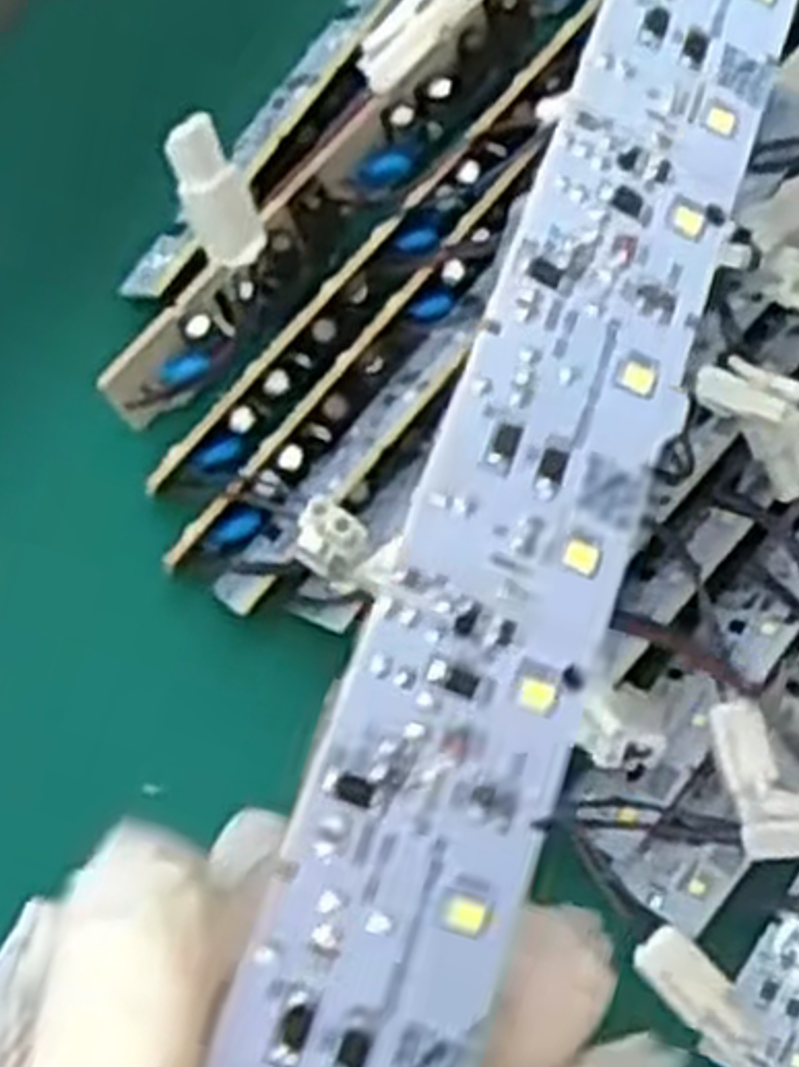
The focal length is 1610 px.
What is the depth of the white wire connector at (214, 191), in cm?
28.3
